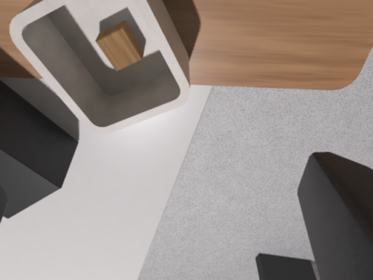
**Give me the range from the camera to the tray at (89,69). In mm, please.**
242mm

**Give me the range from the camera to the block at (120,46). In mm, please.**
214mm

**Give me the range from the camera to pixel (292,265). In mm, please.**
1655mm

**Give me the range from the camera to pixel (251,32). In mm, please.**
227mm

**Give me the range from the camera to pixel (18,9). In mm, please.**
214mm

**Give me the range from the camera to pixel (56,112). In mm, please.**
273mm

